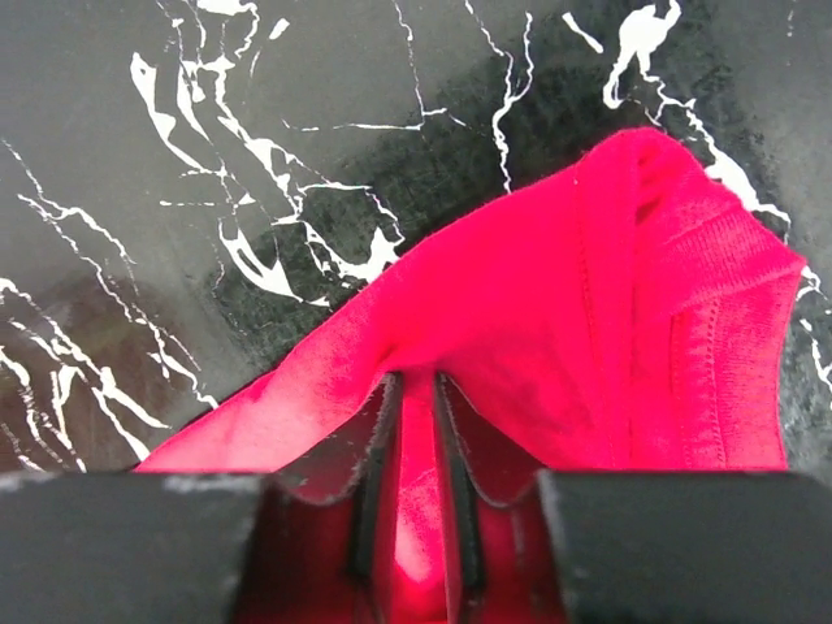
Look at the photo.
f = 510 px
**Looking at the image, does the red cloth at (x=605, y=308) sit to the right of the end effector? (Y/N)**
Y.

